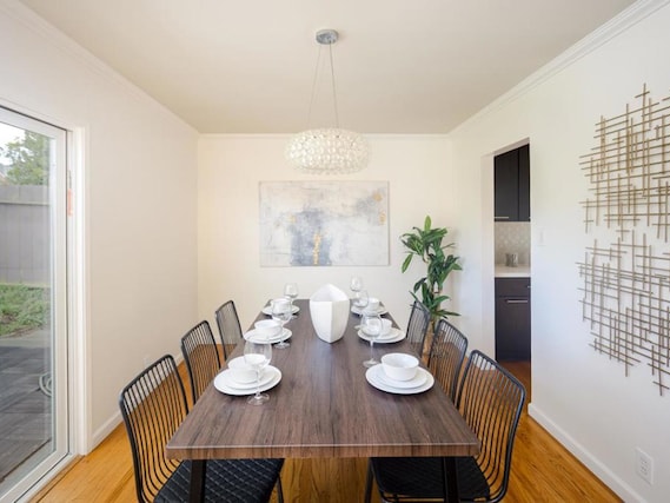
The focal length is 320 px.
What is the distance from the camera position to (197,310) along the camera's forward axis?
3872 mm

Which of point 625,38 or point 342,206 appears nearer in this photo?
point 625,38

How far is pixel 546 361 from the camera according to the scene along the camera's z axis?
238 cm

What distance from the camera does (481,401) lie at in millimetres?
1481

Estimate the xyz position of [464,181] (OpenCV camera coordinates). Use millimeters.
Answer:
(1423, -766, 3598)

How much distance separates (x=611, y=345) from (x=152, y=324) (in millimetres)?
3360

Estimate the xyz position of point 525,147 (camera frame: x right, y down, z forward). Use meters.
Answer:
(2.03, -1.11, 3.50)

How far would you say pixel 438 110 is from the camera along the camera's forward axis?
3.12m

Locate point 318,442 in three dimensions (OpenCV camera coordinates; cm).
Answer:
(-5, 60, 102)

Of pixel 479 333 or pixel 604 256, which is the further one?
pixel 479 333

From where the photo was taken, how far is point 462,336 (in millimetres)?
1684

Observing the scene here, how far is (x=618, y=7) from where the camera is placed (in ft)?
5.53

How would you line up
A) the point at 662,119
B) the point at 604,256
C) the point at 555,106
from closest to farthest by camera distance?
the point at 662,119 → the point at 604,256 → the point at 555,106

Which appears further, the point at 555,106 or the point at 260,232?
the point at 260,232

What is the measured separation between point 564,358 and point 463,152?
2.30 meters

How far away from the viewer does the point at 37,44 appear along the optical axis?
5.66ft

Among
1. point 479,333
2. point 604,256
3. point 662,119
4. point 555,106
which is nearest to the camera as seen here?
point 662,119

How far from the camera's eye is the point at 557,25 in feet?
6.01

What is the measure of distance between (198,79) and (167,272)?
1782 millimetres

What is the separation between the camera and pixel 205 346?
1868 millimetres

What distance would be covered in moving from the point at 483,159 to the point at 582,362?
1992mm

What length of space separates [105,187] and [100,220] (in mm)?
241

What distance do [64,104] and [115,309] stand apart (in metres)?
1.38
